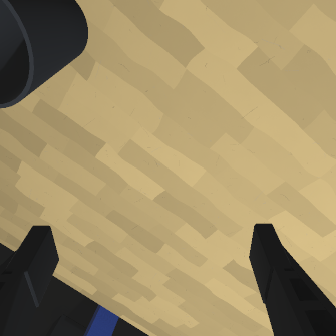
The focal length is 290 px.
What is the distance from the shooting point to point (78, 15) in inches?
9.81

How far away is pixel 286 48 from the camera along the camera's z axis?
235 mm

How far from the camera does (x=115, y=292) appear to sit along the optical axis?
1.553 ft

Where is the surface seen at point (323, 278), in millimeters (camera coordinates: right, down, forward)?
(190, 135, 352)

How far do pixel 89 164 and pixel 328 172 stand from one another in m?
0.257

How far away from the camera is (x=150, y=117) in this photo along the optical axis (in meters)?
0.297

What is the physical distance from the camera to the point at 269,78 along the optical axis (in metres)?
0.250

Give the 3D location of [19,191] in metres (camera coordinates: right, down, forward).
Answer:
(-0.200, 0.032, 0.402)

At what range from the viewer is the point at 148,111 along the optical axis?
11.57 inches

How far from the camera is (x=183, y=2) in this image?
237 mm

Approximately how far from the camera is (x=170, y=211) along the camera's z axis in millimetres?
356

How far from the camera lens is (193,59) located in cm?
25.7

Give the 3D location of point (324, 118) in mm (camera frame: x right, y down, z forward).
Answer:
(138, -44, 256)
